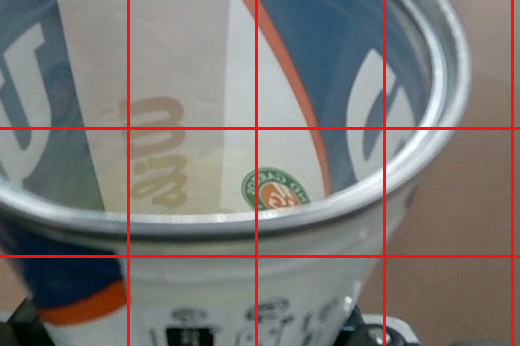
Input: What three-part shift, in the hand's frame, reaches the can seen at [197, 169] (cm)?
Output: 0.1 right / 4.2 up / 0.5 forward
